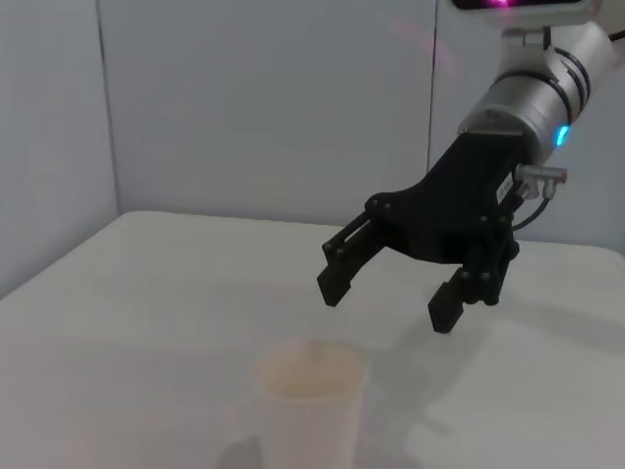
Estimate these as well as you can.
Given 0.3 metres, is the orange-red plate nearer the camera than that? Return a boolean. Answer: Not found.
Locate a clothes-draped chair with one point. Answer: No clothes-draped chair visible.
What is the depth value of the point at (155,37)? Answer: 0.895 metres.
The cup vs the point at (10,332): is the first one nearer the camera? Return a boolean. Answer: True
